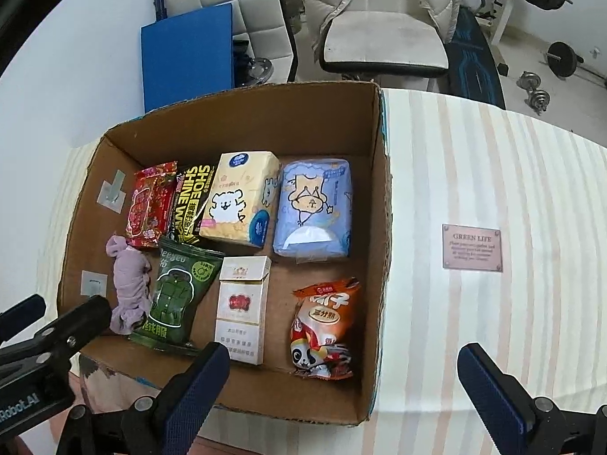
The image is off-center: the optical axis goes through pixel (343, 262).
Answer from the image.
Identify the dark green pouch and give its position relative to the camera as x, y, z in mm, using the axes x right, y down, z forward.

(-159, 3, 248)

Identify the small brown card and give its position relative to the camera as x, y, z in mm, using the axes x right, y down, z forward.

(137, -19, 276)

